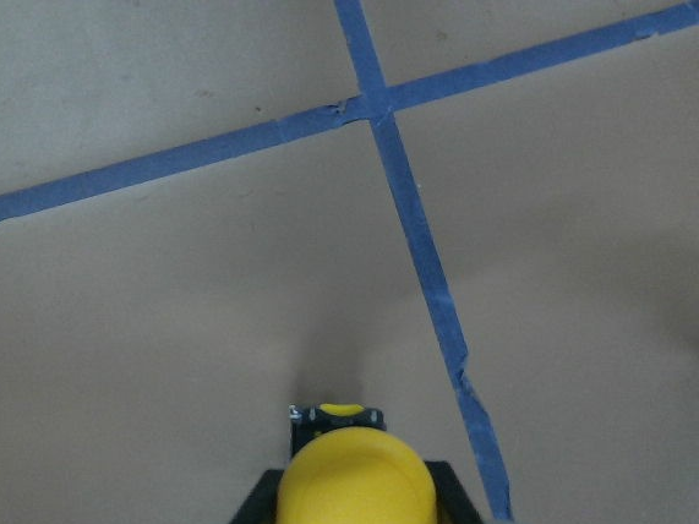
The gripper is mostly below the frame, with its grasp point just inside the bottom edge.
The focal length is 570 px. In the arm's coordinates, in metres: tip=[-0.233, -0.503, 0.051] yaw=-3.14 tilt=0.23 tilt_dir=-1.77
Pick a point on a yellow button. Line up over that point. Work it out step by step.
Yellow button: at (358, 519)
Where the gripper would land: (351, 498)
Gap right in the picture ≈ -0.002 m
Gap up in the picture ≈ 0.001 m
Picture right, in the arm's axes = (cos(yaw), sin(yaw)) = (cos(-3.14), sin(-3.14)) = (-1.000, -0.002)
Picture up, in the arm's axes = (-sin(yaw), cos(yaw)) = (0.002, -1.000)
Move = gap right × picture right + gap up × picture up = -0.002 × (-1.000, -0.002) + 0.001 × (0.002, -1.000) = (0.002, -0.001) m
Target = tip + move = (-0.233, -0.503) + (0.002, -0.001) = (-0.231, -0.504) m
Distance to move = √(0.002² + (-0.001)²) = 0.002 m
Lined up before the move (within 0.02 m)? 0.002 < 0.02, so yes
